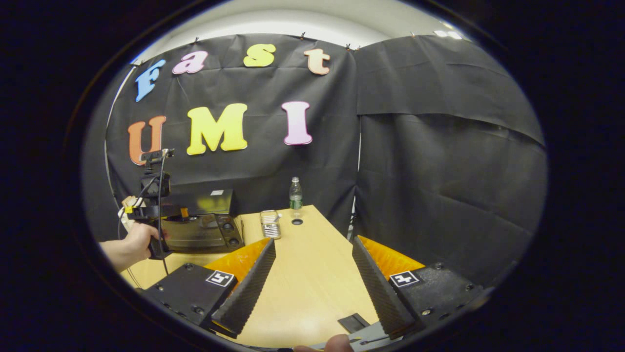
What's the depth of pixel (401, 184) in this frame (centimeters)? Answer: It's roughly 78.4 cm from the lens.
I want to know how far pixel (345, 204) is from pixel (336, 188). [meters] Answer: 0.180 m or so.
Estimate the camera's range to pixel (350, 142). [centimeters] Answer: 107.0 cm from the camera.
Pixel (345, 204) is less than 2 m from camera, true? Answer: Yes
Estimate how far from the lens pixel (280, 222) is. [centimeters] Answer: Maybe 71.4 cm.
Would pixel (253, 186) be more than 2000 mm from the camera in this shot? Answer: No
